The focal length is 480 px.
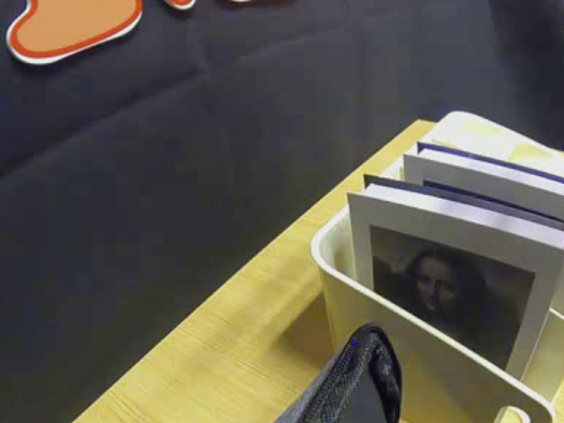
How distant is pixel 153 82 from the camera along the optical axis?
0.41 m

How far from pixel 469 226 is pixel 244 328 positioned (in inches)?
13.45

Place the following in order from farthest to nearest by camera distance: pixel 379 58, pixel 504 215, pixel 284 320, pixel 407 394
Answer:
pixel 379 58, pixel 284 320, pixel 407 394, pixel 504 215

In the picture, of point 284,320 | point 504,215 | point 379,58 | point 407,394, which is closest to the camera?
point 504,215

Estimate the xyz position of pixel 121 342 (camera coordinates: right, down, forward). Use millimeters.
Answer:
(-180, 163, 482)

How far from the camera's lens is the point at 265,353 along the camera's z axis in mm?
514

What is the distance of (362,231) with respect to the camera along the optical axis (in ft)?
1.22

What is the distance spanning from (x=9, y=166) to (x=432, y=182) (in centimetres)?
33.8

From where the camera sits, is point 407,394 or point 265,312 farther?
point 265,312

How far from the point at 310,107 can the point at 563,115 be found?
3.277ft

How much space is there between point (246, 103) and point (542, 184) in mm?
323

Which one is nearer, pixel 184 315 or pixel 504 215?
pixel 504 215

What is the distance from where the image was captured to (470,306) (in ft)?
1.11

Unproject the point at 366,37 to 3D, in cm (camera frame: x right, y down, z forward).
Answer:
(13.6, -31.4, 68.2)

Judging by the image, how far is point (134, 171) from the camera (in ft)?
1.39

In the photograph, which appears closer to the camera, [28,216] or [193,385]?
[28,216]

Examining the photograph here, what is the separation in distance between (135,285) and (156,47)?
278mm

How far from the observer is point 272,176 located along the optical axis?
0.62 m

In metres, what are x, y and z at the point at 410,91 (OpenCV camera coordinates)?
(0.248, -0.274, 0.868)

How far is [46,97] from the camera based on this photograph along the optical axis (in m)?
0.32

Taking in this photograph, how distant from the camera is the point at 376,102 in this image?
79.0cm

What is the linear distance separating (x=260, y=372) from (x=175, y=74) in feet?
1.20

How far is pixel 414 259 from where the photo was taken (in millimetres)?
353
